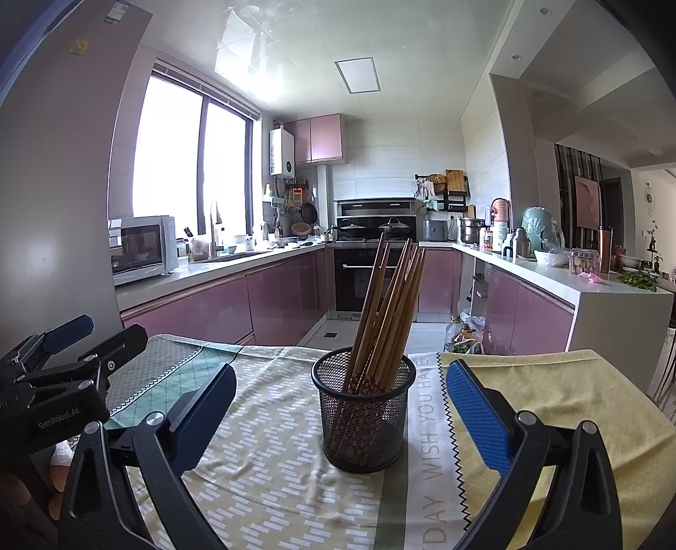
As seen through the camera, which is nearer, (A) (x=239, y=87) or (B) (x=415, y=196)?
(A) (x=239, y=87)

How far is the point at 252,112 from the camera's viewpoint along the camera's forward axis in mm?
2040

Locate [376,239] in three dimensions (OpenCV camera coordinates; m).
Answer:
(0.374, -0.540, 2.589)

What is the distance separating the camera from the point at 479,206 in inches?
88.09

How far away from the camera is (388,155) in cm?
269.7

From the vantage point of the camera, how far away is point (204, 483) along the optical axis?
17.3 centimetres

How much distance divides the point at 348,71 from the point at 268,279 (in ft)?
5.977

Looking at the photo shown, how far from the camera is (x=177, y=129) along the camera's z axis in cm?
133.0

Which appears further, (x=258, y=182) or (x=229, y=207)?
(x=258, y=182)

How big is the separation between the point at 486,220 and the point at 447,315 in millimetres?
1047

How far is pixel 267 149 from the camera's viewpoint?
2363 mm

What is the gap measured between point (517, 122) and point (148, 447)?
2.260m

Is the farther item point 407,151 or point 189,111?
point 407,151

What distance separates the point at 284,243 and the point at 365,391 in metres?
2.078

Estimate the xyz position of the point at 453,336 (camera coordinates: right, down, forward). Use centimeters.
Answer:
(79.5, 30.5, 167.9)

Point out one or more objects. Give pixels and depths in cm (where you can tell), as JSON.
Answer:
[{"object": "black wire-mesh cup", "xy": [363, 416]}, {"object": "yellow cloth", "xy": [562, 393]}, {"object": "patterned tablecloth", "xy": [261, 460], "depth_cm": 21.5}]

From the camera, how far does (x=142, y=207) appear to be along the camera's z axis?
118.3cm

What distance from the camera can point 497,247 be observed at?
1.570m
